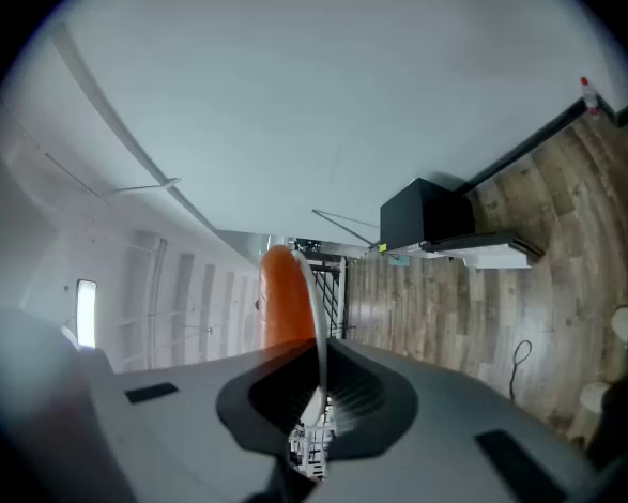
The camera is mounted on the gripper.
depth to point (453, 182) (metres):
0.8
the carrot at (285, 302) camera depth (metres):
0.1
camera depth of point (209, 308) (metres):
4.2
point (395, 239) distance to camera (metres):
0.9
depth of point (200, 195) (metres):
1.2
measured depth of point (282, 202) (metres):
1.3
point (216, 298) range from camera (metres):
4.7
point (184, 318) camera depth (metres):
3.1
